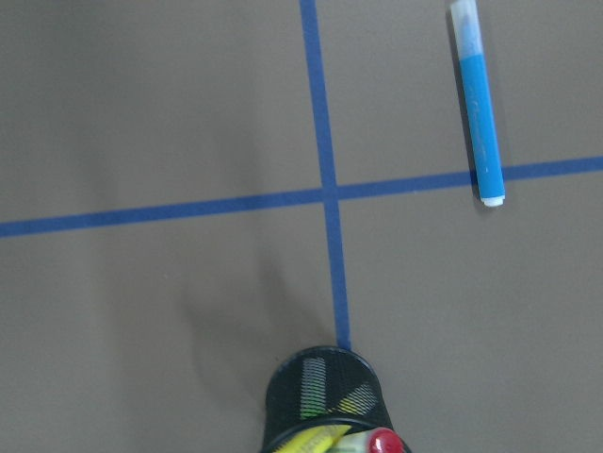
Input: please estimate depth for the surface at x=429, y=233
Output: 0.299 meters
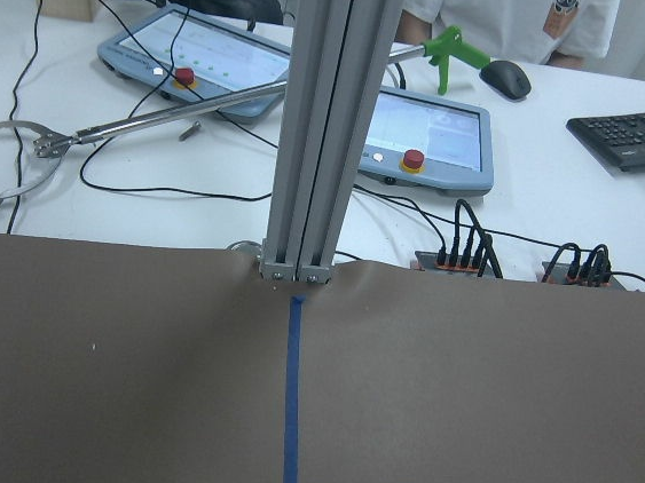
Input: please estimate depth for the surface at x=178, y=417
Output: 0.421 meters
